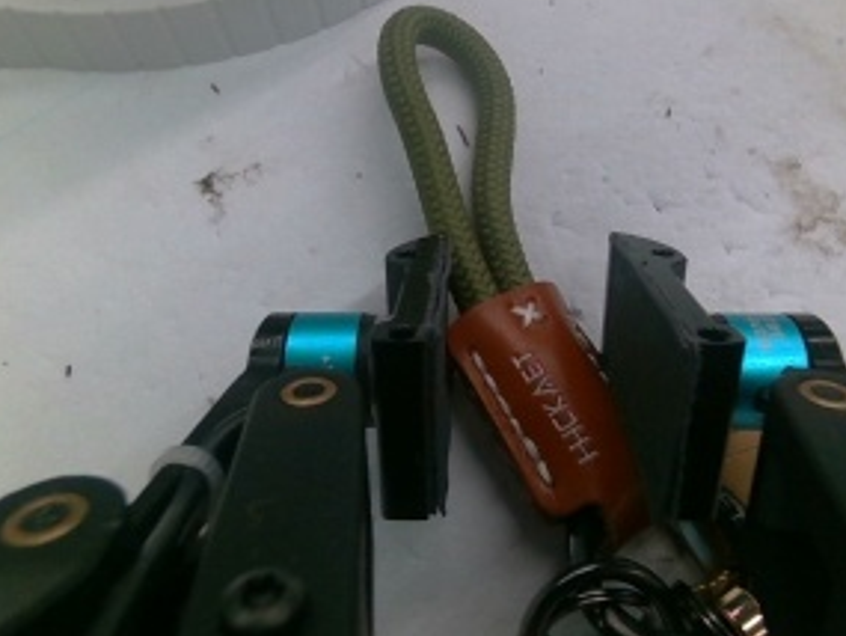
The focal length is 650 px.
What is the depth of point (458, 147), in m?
0.131
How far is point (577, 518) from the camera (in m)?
0.090
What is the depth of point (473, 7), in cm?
14.7
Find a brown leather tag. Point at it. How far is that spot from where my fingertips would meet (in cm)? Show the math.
Where the fingertips would meet: pixel (527, 328), depth ≈ 11.4 cm
Brown leather tag: pixel (520, 352), depth ≈ 9.1 cm
Forward = object depth - fingertip depth = 9.1 - 11.4 = -2.3 cm
Right of the fingertips ≈ -0.3 cm
Down from the fingertips ≈ 0.2 cm
Total distance = √(forward² + right² + down²) = √((-2.3)² + (-0.3)² + 0.2²) = 2.3 cm
